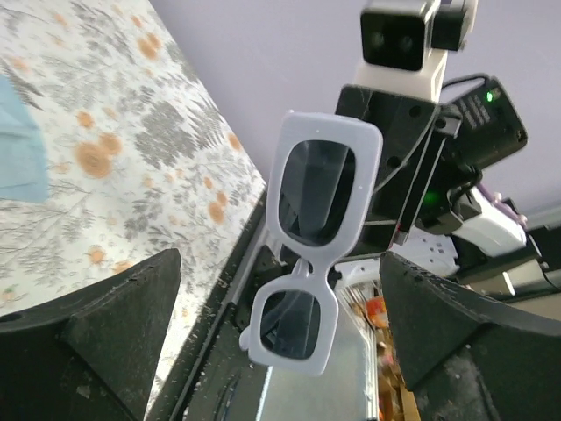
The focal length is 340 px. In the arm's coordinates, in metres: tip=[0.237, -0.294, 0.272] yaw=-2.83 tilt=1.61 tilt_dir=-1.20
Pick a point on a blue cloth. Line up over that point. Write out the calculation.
Blue cloth: at (24, 180)
Where the gripper would land: left of the picture
Error right in the picture ~ -0.063 m (measured in the arm's xy plane; from this camera angle, the point appears right of the landing spot)
Error up in the picture ~ 0.161 m
Picture right, in the arm's axes = (cos(yaw), sin(yaw)) = (cos(-2.83), sin(-2.83)) = (-0.952, -0.307)
Picture up, in the arm's axes = (-sin(yaw), cos(yaw)) = (0.307, -0.952)
Move = error right * picture right + error up * picture up = -0.063 * (-0.952, -0.307) + 0.161 * (0.307, -0.952) = (0.109, -0.134) m
New position = tip + move = (0.237, -0.294) + (0.109, -0.134) = (0.346, -0.428) m
Length of the move = sqrt(0.109**2 + (-0.134)**2) = 0.173 m
Lined up before the move (within 0.02 m)? 0.173 >= 0.02, so no
